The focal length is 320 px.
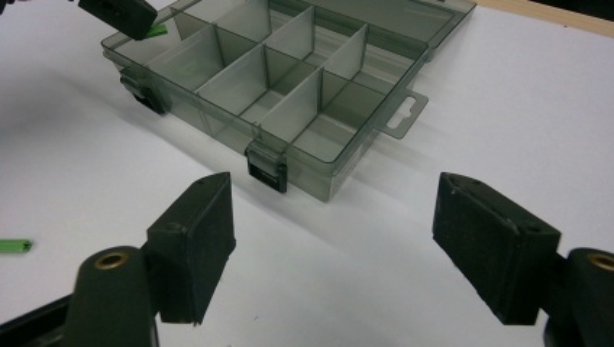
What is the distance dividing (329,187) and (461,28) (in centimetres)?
23.8

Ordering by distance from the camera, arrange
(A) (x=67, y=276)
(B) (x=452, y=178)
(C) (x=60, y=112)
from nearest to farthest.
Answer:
(B) (x=452, y=178), (A) (x=67, y=276), (C) (x=60, y=112)

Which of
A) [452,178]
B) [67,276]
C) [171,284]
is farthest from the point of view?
[67,276]

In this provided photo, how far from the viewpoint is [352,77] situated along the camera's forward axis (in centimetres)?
25.6

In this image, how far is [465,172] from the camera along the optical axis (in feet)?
0.67

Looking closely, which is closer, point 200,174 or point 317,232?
point 317,232

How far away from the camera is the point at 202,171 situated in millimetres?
207

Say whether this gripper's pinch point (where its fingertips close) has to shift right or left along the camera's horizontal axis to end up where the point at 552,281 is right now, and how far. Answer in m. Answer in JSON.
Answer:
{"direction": "right", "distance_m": 0.042}

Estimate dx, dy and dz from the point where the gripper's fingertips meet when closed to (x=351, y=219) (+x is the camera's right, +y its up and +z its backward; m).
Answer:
(0.018, -0.019, -0.074)

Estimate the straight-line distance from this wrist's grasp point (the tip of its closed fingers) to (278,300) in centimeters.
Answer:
7.7

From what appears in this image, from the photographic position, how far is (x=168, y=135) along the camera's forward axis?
22.5 centimetres

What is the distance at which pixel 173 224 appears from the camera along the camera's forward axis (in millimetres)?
68

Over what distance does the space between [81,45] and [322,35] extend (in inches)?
8.84

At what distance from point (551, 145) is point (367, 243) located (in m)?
0.15

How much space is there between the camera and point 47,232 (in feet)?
0.59

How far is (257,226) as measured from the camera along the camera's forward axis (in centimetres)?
18.4

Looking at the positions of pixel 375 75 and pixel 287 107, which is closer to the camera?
pixel 287 107

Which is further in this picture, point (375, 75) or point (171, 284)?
point (375, 75)

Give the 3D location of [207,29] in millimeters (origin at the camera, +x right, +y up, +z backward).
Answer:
(-73, 107, -232)

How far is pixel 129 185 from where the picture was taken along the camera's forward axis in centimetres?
20.0

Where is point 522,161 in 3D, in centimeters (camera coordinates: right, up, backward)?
(14.5, 0.8, -20.9)

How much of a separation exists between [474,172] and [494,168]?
0.049ft

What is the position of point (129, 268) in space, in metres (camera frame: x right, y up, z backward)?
(-0.035, -0.019, -0.062)

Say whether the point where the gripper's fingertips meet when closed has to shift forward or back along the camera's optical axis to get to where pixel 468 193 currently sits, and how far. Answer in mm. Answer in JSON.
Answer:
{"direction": "back", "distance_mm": 30}

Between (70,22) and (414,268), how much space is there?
0.39 metres

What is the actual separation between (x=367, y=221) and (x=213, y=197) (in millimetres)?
121

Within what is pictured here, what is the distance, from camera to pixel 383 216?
0.19m
